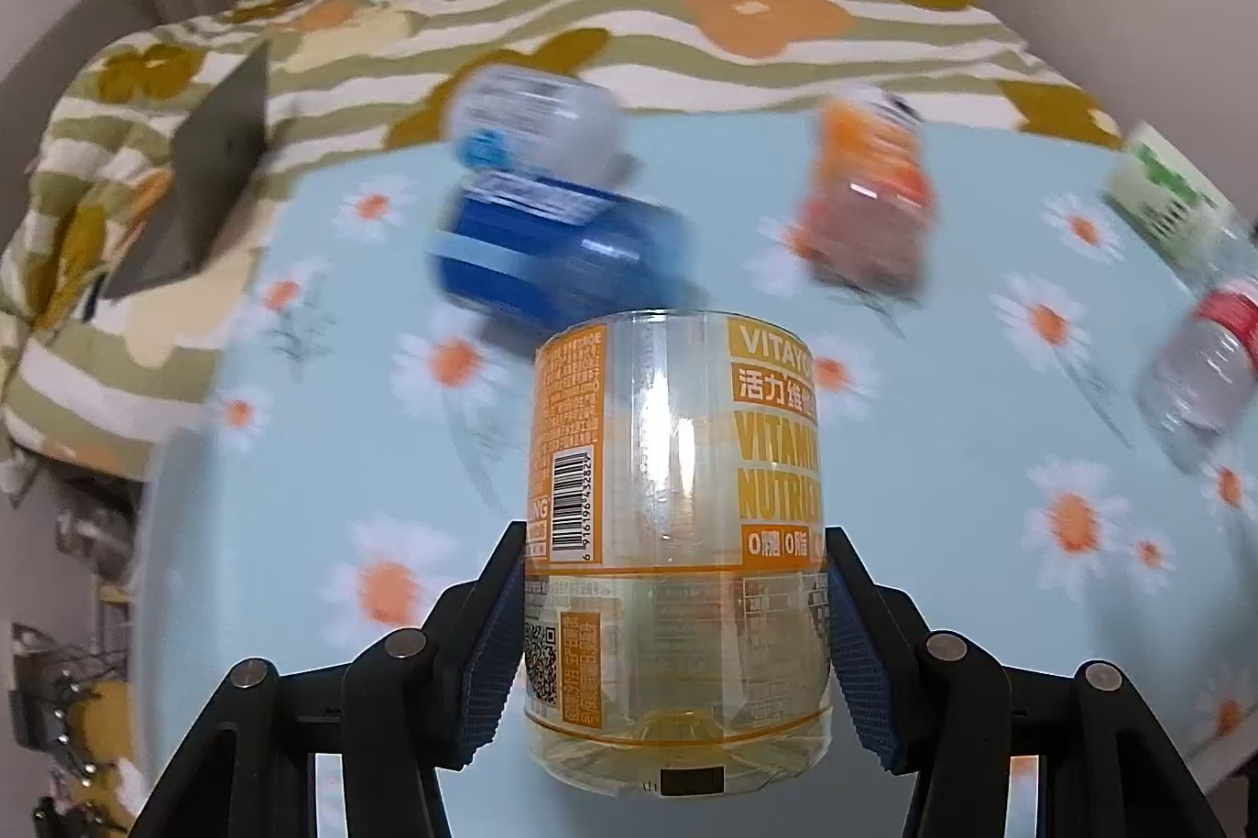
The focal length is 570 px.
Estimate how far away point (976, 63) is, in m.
0.577
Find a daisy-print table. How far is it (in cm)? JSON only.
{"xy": [1004, 565], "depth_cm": 19.3}
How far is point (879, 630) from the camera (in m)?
0.080
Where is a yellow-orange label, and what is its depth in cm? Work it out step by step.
Location: (776, 465)
Opposite edges: (769, 325), (783, 572)
Apparent size = √((783 − 769)² + (572 − 325)²) = 247 px
Actual size ≈ 4.2 cm
Distance from the camera = focal length × actual size ÷ apparent size = 570 × 4.2 ÷ 247 = 9.7 cm
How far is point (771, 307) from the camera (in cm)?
24.8
